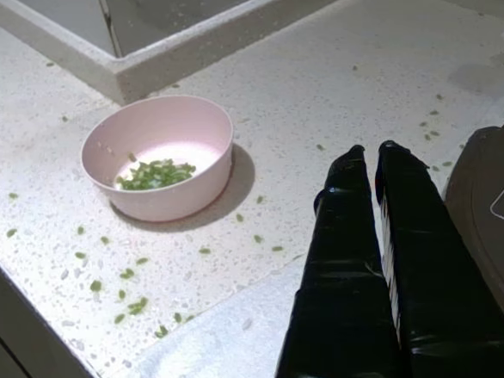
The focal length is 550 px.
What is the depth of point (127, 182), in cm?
45.5
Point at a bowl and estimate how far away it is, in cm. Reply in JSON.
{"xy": [171, 127], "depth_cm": 47.7}
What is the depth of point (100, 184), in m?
0.400
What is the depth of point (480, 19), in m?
0.662
